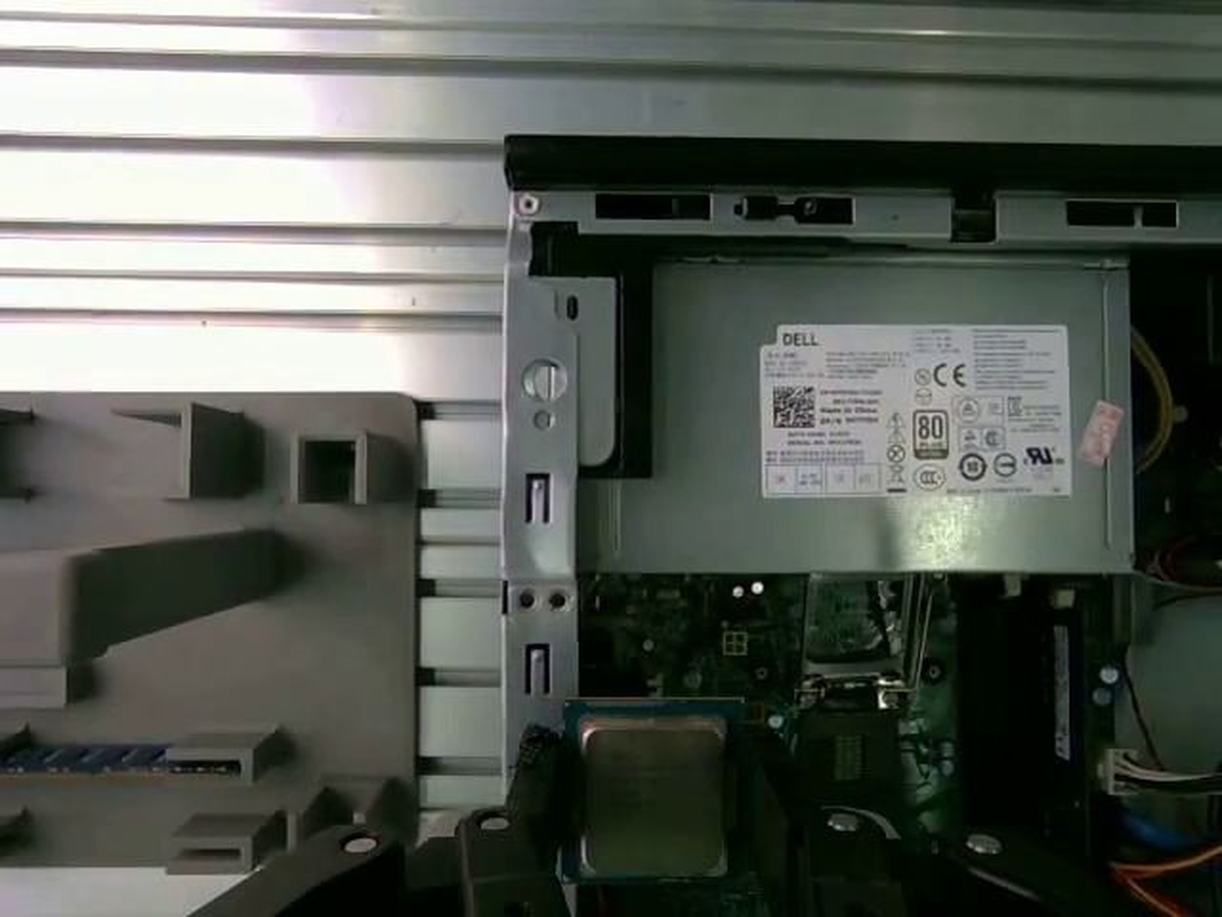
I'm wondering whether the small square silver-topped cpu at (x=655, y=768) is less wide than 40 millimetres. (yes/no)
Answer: Yes.
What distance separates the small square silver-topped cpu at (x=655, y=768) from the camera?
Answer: I'd say 0.147 metres.
